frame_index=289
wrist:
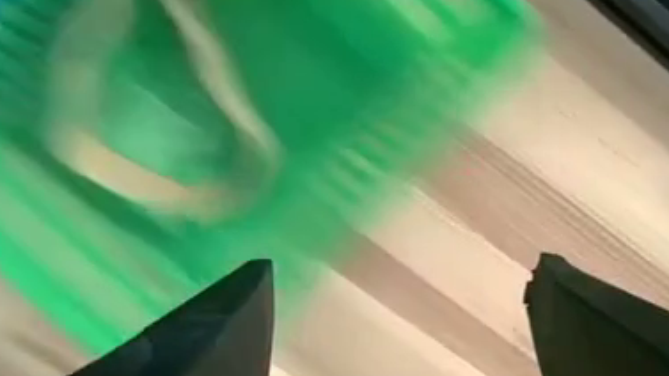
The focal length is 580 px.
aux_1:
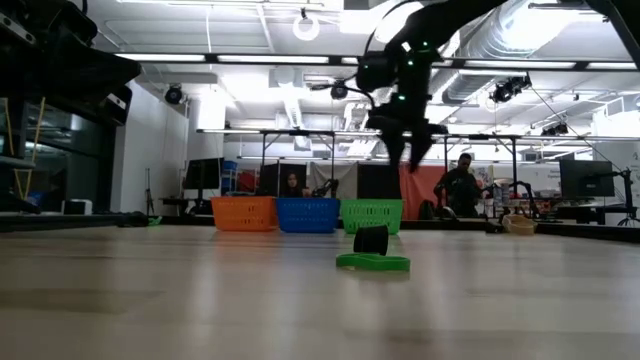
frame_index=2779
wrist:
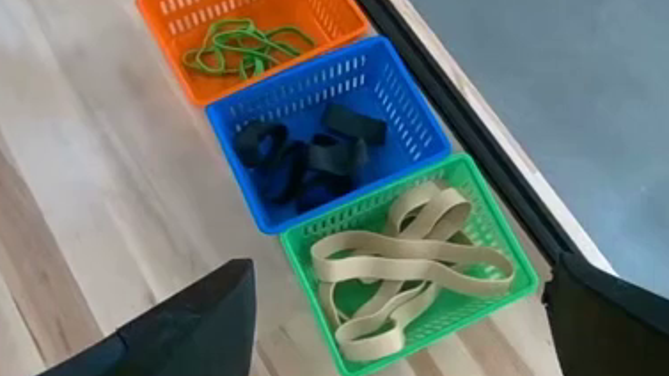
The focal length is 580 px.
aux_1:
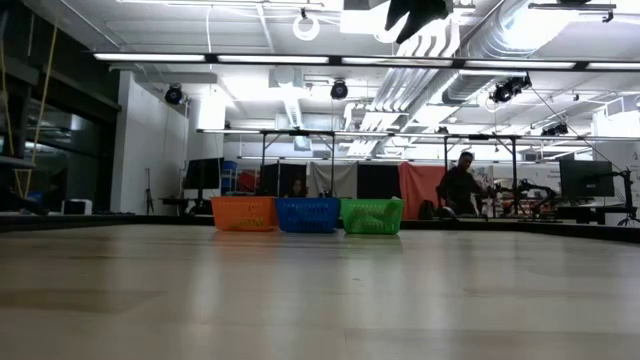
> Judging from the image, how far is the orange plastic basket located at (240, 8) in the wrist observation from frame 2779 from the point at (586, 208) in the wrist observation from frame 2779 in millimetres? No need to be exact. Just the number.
1156
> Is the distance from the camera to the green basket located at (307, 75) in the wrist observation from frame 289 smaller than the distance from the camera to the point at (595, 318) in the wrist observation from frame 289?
Nope
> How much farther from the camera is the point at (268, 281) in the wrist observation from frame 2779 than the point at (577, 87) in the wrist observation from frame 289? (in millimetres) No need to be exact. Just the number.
225
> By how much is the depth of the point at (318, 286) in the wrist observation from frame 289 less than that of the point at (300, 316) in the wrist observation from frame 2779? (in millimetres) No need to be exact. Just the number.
217
